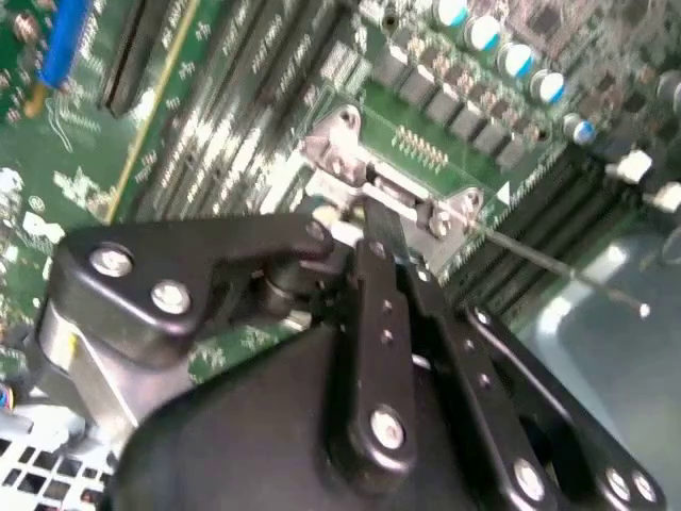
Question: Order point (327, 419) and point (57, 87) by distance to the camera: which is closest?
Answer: Point (327, 419)

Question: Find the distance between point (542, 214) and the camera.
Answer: 16.2 centimeters

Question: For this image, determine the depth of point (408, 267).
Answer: 12.6 centimeters

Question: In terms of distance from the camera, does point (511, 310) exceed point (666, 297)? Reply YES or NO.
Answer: YES

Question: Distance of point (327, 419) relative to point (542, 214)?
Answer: 13.0 centimeters

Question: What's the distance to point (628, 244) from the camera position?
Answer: 16.8 centimeters

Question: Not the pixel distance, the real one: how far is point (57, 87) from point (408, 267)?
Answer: 12.7 centimeters

